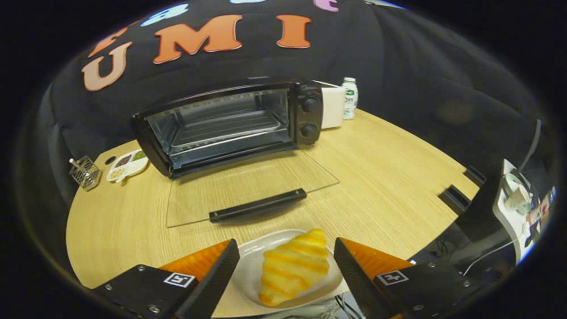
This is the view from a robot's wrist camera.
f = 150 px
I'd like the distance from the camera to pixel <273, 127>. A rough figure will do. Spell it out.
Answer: Four hundred seventeen millimetres
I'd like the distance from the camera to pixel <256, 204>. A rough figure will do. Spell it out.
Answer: Two hundred forty-seven millimetres
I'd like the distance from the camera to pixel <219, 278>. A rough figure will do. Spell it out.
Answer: Seventy-four millimetres
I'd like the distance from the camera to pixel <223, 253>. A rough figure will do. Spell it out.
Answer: One hundred one millimetres
